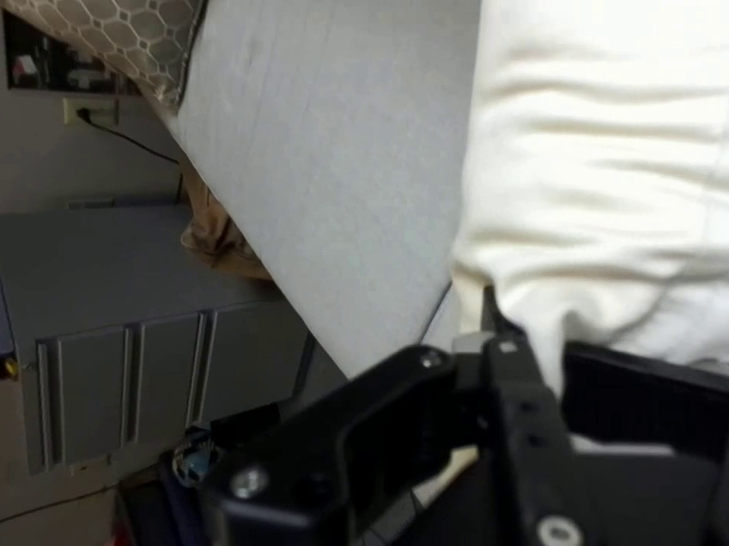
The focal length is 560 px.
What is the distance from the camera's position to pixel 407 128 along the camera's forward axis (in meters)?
0.535

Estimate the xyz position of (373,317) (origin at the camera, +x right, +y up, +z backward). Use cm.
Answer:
(1.0, -4.8, -60.6)

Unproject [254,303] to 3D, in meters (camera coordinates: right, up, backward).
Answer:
(-0.273, -0.076, -1.413)

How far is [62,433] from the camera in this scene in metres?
1.328

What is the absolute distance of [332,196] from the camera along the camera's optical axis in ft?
2.108

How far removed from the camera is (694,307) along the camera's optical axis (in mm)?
130

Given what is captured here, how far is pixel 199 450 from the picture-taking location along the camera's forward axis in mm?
2177

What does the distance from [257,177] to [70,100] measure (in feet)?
3.543

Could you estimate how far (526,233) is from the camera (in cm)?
14.9

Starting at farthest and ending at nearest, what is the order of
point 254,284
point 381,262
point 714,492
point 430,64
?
point 254,284 > point 381,262 > point 430,64 > point 714,492

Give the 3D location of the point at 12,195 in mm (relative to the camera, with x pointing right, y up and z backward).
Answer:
(-982, 219, -1646)

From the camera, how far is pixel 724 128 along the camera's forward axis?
0.412 ft

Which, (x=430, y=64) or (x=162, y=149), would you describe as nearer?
(x=430, y=64)

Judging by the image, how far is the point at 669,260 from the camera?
128 mm

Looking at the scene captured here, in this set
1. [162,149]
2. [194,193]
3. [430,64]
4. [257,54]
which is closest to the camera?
[430,64]

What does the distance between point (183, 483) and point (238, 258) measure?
4.702ft

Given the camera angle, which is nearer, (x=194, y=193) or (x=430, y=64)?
(x=430, y=64)

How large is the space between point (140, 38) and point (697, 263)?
0.984 meters

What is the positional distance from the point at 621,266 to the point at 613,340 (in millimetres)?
19

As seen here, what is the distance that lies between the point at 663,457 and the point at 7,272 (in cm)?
153.2

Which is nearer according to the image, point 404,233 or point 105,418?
point 404,233

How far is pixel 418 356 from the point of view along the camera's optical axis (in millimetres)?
119

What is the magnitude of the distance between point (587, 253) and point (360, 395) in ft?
0.228
